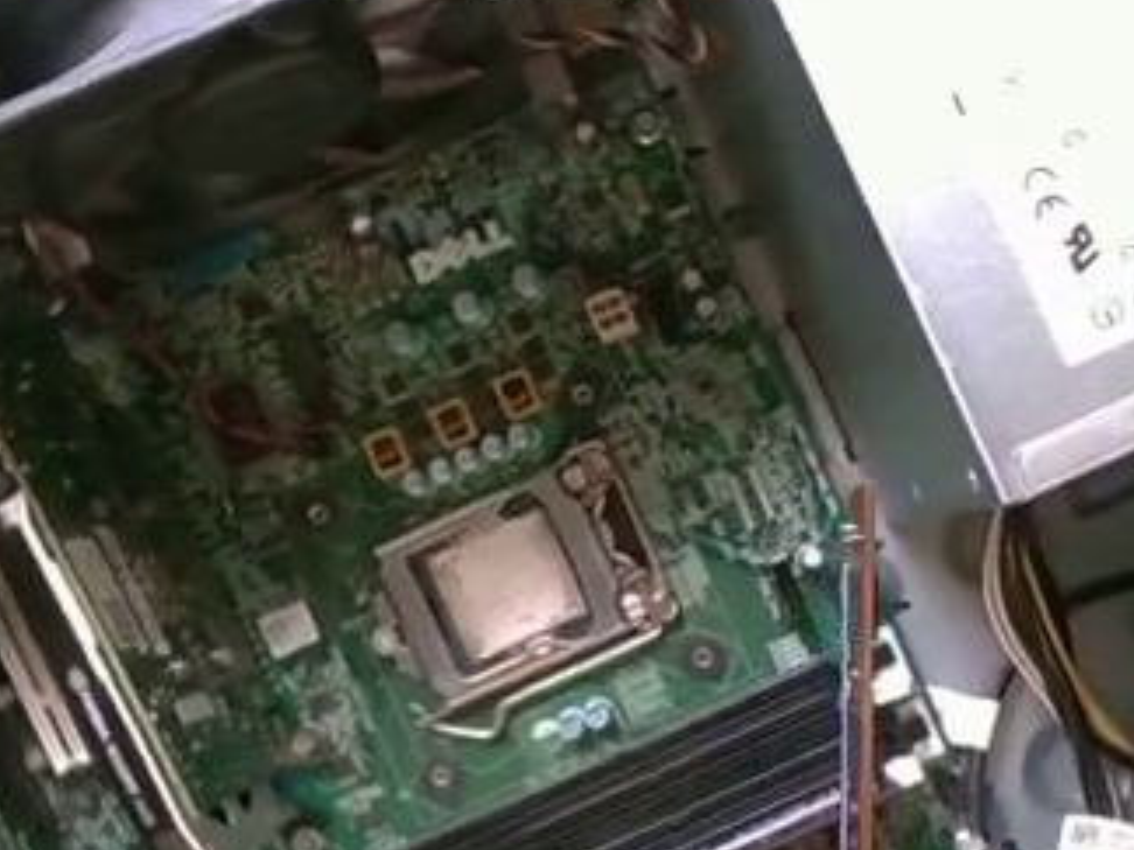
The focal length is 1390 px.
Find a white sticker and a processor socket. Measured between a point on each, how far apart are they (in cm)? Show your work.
White sticker: at (1107, 844), depth ≈ 34.0 cm
Processor socket: at (530, 582), depth ≈ 35.4 cm
Difference in the image plane ≈ 15.8 cm
Depth difference = 35.4 - 34.0 = 1.4 cm
Straight-line distance = sqrt(difference in the image plane^2 + depth difference^2) = sqrt(15.8^2 + 1.4^2) = 15.9 cm
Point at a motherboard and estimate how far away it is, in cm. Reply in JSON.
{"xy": [344, 589], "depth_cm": 35.8}
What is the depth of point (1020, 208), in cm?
21.7
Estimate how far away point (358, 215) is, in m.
0.351
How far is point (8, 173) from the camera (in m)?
0.227
